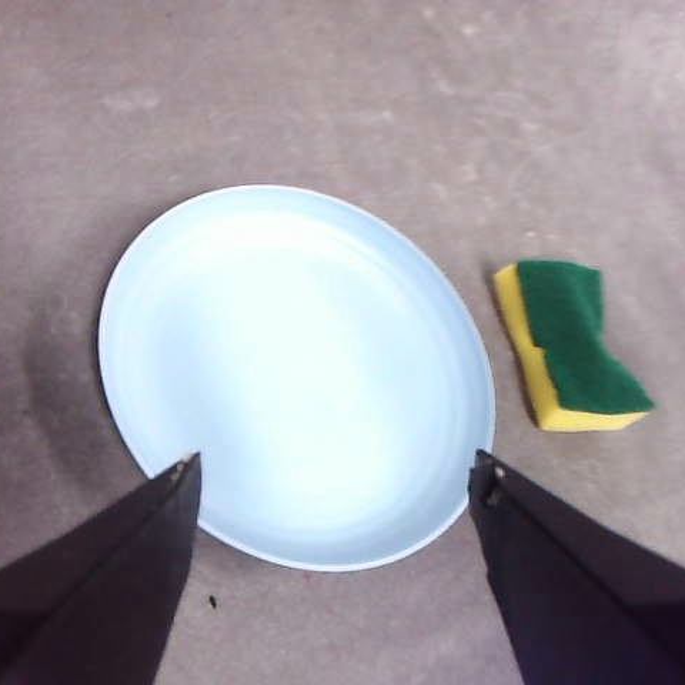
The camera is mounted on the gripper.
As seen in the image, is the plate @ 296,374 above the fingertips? yes
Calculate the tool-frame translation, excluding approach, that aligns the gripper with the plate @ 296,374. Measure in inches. 0.8 left, 2.4 down
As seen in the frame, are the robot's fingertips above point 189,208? no
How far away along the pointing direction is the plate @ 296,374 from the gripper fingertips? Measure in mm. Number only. 195
